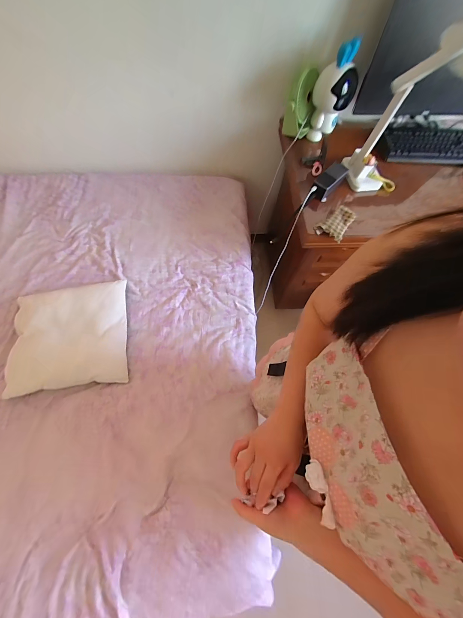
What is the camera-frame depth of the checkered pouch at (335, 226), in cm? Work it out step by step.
Edges: (346, 205), (327, 235)
True span across the line of sight: about 10.1 cm
Apparent span = sqrt((346 - 327)^2 + (235 - 205)^2) = 36 px
Focal length: about 260 px
Depth = focal length * true span / apparent span = 260 * 10.1 / 36 = 72.9 cm
